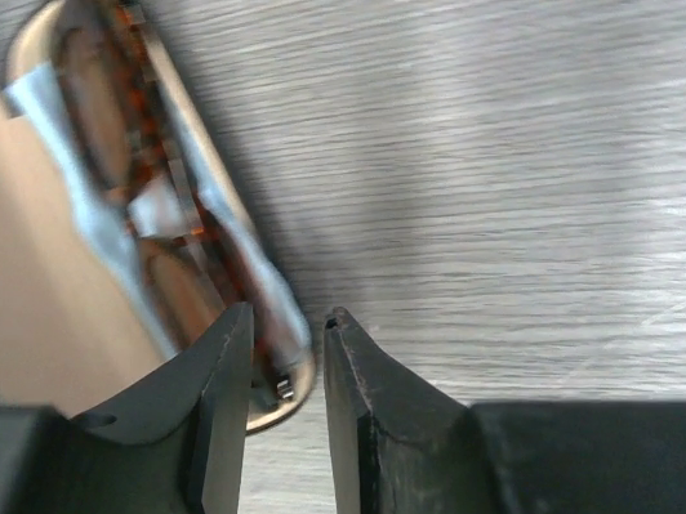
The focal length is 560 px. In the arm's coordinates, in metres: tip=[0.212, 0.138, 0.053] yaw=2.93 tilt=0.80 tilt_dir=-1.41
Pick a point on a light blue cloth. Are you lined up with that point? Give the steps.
Light blue cloth: pixel (34, 95)
Where the gripper would land if lowered vertically: (328, 288)
Offset right in the picture ≈ -0.089 m
Offset up in the picture ≈ 0.064 m
Picture right, in the arm's axes = (cos(yaw), sin(yaw)) = (cos(2.93), sin(2.93)) = (-0.978, 0.210)
Picture up, in the arm's axes = (-sin(yaw), cos(yaw)) = (-0.210, -0.978)
Move = offset right × picture right + offset up × picture up = -0.089 × (-0.978, 0.210) + 0.064 × (-0.210, -0.978) = (0.074, -0.081) m
New position = tip + move = (0.212, 0.138) + (0.074, -0.081) = (0.286, 0.057) m
Length of the move = √(0.074² + (-0.081)²) = 0.110 m
Lined up (within 0.02 m)? 0.110 ≥ 0.02, so no
